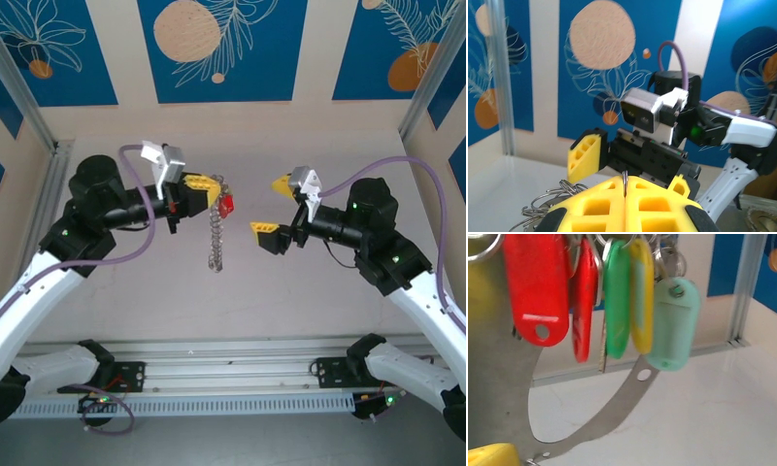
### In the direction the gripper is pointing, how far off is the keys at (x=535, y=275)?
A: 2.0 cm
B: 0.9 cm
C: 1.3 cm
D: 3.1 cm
D

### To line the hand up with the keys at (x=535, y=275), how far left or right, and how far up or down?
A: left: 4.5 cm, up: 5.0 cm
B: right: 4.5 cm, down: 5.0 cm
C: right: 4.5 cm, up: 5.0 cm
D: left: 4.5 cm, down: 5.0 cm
A

